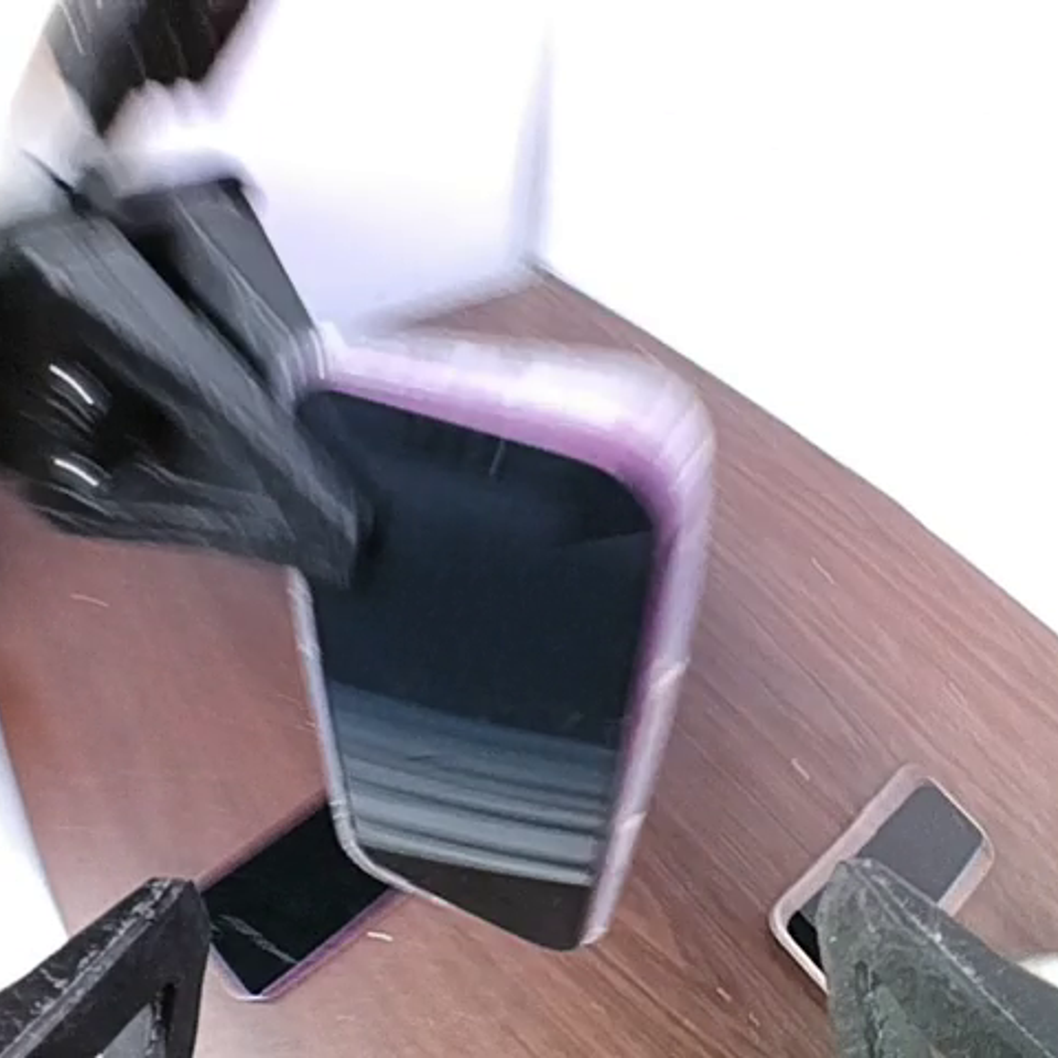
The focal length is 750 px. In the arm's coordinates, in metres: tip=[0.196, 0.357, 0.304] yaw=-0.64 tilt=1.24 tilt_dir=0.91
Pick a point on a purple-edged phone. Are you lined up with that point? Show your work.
Purple-edged phone: pixel (287, 904)
Spot straight below the gripper: below the picture
Offset right in the picture ≈ -0.102 m
Offset up in the picture ≈ 0.091 m
Picture right, in the arm's axes = (cos(yaw), sin(yaw)) = (cos(-0.64), sin(-0.64)) = (0.802, -0.597)
Picture up, in the arm's axes = (-sin(yaw), cos(yaw)) = (0.597, 0.802)
Move = offset right × picture right + offset up × picture up = -0.102 × (0.802, -0.597) + 0.091 × (0.597, 0.802) = (-0.027, 0.134) m
Target = tip + move = (0.196, 0.357) + (-0.027, 0.134) = (0.169, 0.491) m
Length of the move = √((-0.027)² + 0.134²) = 0.137 m
Lined up (within 0.02 m)? 0.137 ≥ 0.02, so no
